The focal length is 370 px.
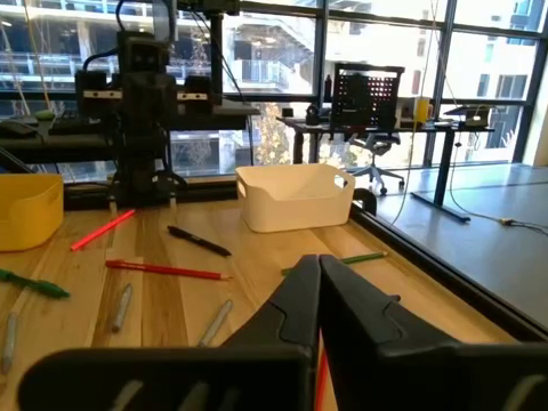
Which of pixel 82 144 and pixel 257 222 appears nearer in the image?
pixel 257 222

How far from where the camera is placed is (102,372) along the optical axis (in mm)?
35

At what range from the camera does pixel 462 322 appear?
1.284 ft

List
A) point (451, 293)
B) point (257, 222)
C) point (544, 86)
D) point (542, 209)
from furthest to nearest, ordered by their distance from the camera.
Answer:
point (544, 86), point (542, 209), point (257, 222), point (451, 293)

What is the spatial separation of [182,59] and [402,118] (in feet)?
6.27

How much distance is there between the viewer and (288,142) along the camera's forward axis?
349.7 cm

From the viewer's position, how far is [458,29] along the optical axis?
3895 millimetres

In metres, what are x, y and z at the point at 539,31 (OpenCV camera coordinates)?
(3.081, -2.022, 4.144)

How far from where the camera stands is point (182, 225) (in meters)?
0.63

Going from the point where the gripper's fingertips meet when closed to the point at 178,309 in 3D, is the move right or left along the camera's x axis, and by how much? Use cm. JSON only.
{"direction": "left", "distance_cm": 11.8}

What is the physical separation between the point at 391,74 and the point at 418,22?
184.8 centimetres

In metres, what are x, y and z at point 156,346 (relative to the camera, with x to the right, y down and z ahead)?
(-0.110, 0.133, 0.350)

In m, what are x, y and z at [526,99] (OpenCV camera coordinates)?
(3.105, -1.297, 4.394)

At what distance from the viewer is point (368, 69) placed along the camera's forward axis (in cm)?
238.9

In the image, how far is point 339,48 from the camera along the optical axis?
363.8 centimetres

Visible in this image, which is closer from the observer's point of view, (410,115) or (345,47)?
(410,115)

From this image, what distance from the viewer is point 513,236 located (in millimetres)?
2620

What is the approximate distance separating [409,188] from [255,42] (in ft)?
6.72

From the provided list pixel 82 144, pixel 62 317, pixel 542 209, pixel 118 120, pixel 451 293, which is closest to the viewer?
pixel 62 317

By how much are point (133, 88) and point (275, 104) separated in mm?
3129

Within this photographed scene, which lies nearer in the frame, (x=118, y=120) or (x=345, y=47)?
(x=118, y=120)

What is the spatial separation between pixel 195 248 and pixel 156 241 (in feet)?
0.21

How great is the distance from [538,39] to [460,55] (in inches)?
41.66

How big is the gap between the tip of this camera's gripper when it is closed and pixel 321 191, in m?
0.65

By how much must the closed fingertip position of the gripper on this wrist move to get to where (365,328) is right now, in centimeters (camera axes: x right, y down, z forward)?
(0.2, 0.3, -4.5)

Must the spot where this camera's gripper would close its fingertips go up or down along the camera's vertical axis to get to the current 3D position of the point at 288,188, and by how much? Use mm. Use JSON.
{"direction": "up", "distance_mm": 53}

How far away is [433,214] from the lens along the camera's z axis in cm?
303.9
